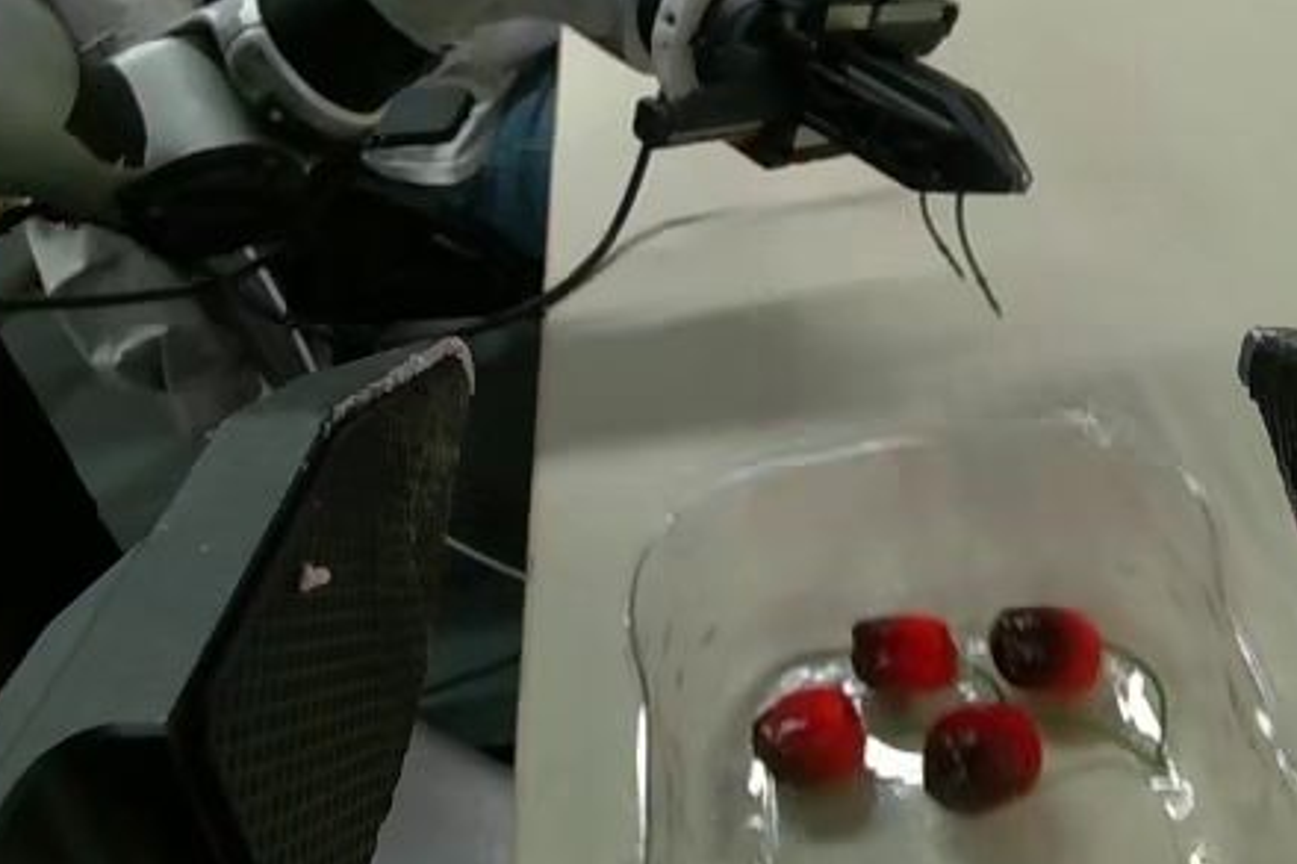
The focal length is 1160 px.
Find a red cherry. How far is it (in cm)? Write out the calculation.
Location: (983, 750)
Edges: (924, 759), (1042, 759)
Apparent size = 1042 - 924 = 118 px
Actual size: about 3.1 cm
Distance = focal length * actual size / apparent size = 1160 * 3.1 / 118 = 30.5 cm
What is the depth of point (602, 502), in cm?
42.6
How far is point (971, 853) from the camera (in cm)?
31.2
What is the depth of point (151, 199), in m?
0.398
